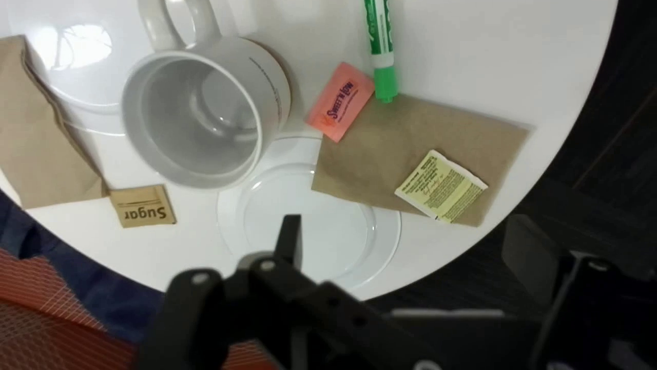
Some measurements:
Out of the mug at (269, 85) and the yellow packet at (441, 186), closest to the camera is the mug.
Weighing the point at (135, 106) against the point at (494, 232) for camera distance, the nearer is the point at (135, 106).
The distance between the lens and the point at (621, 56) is 94.6 cm.
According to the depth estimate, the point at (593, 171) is 109.1 cm from the camera.
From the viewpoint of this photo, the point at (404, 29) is 29.2 cm away.
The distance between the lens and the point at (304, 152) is 34.6 cm.
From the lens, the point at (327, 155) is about 34.3 cm away.
